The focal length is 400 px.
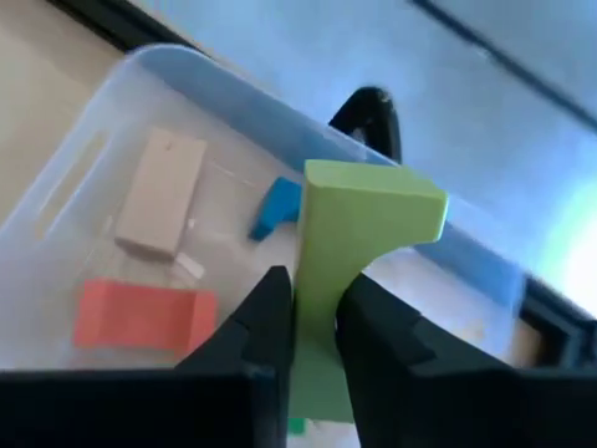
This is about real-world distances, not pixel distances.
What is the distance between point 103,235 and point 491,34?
175.3 cm

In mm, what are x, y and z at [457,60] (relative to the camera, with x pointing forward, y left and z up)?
(1482, -569, 590)

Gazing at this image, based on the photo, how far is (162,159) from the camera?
0.654 feet

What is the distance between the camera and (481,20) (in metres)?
1.57

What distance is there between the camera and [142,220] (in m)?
0.19

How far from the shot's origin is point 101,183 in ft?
0.72

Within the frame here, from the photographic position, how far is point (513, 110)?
150.7 centimetres

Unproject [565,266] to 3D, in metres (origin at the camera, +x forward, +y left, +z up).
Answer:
(1.427, -0.906, -0.146)

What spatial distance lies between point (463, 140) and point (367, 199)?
4.794 feet

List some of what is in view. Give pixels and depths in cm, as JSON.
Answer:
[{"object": "yellow-green block", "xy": [367, 230], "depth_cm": 8.5}, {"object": "pale pink block", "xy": [159, 193], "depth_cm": 19.5}]

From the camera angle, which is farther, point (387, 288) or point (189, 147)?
point (387, 288)

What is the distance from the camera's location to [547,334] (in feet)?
0.89

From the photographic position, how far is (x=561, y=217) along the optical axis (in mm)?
1466

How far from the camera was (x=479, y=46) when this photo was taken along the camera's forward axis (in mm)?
1532

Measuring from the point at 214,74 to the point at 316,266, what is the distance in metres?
0.18

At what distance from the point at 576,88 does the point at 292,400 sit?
1.97 metres

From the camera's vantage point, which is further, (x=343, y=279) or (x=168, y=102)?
(x=168, y=102)

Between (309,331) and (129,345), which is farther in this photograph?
(129,345)
